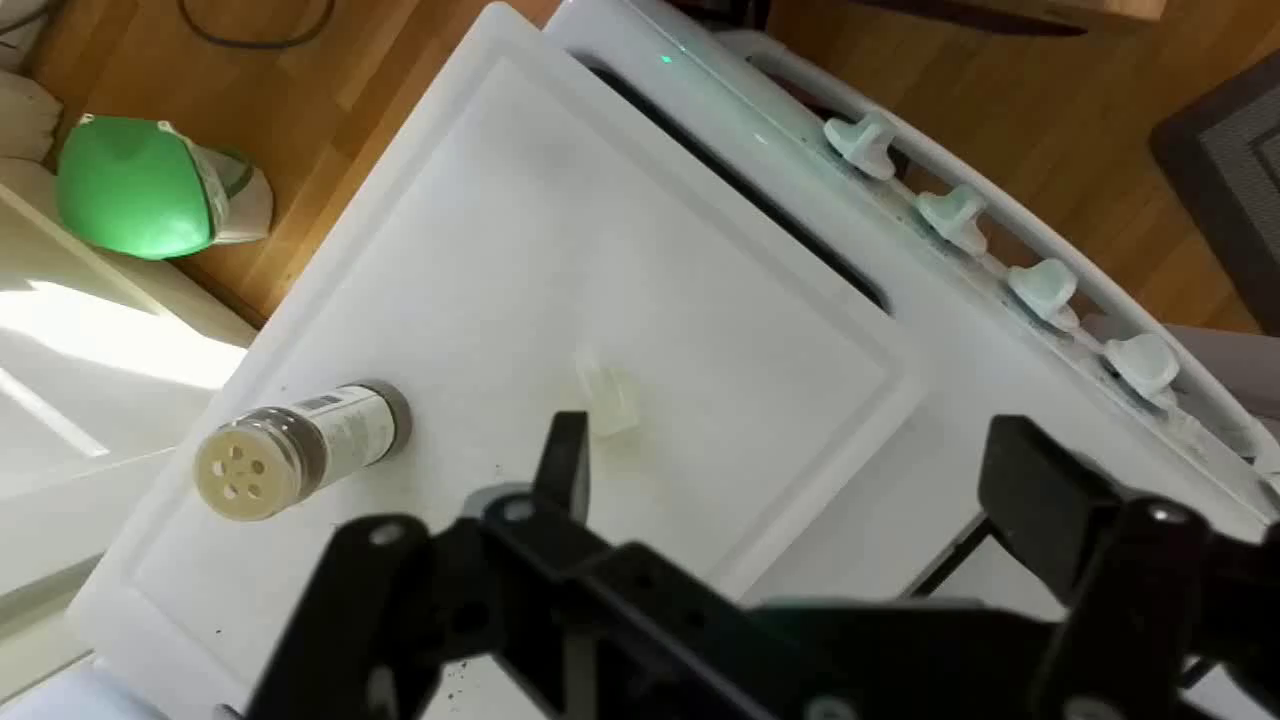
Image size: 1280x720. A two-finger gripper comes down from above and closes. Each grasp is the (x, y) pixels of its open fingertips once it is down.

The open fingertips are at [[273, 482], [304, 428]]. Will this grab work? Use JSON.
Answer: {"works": false, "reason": "too_narrow"}

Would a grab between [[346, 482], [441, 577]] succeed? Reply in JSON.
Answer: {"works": false, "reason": "finger_hits_object"}

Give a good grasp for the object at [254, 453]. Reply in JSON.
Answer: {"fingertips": [[257, 383], [318, 520]]}

